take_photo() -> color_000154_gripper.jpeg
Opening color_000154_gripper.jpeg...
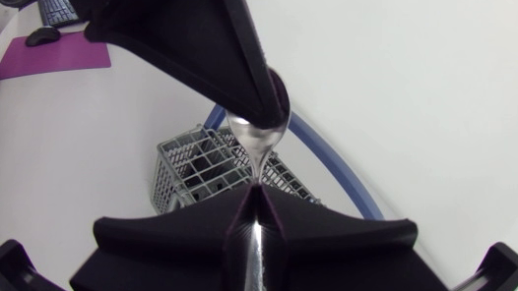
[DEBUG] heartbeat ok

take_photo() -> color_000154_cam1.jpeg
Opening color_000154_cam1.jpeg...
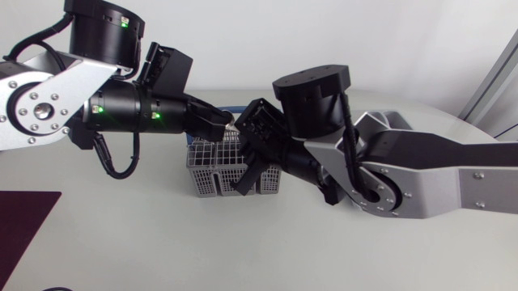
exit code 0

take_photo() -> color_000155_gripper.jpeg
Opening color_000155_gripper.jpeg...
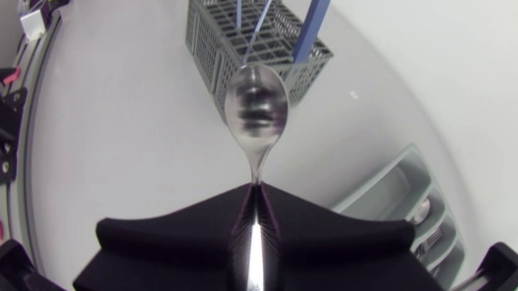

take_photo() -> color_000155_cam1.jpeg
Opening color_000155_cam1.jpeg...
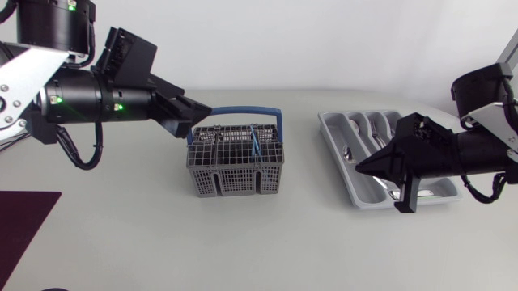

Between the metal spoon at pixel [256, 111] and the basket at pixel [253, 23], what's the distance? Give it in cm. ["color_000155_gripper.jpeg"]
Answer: 22.5 centimeters
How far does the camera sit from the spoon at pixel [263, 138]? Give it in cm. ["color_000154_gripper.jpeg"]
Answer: 9.8 centimeters
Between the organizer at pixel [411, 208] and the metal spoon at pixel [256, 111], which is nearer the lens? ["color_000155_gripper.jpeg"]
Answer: The metal spoon
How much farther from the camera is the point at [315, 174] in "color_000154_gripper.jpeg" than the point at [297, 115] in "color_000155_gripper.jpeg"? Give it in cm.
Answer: 16.7 centimeters
